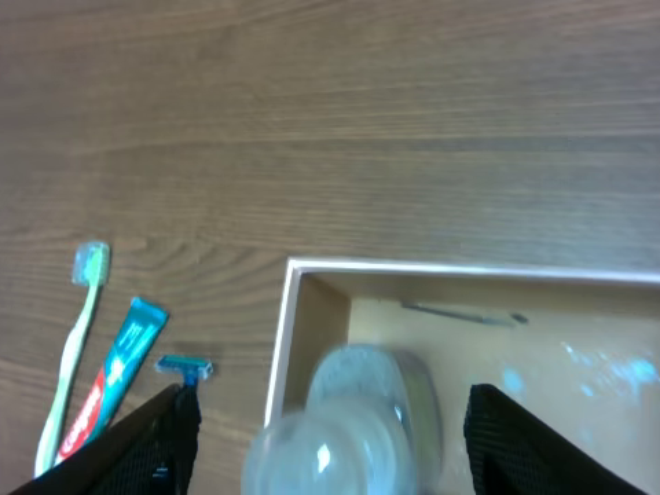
What's the camera's distance to the point at (638,410)?
(A) 0.120 m
(B) 0.236 m
(C) 0.464 m
(D) 0.911 m
(B) 0.236 m
Compute the depth of the point at (222,224) in camera coordinates.
(A) 0.139 m
(B) 0.356 m
(C) 0.223 m
(D) 0.087 m
(B) 0.356 m
Estimate the camera's range to the point at (40,180).
(A) 0.441 m
(B) 0.702 m
(A) 0.441 m
Distance of the point at (303,307) from the lens?
(A) 0.110 m
(B) 0.223 m
(B) 0.223 m
So how far away from us is the point at (532,206) in this picture?
(A) 0.500 m
(B) 0.283 m
(C) 0.885 m
(B) 0.283 m
What depth does the camera see the point at (651,323) at?
(A) 1.179 m
(B) 0.697 m
(C) 0.244 m
(D) 0.412 m
(C) 0.244 m
Let me know the depth of the point at (294,274).
(A) 0.215 m
(B) 0.311 m
(A) 0.215 m
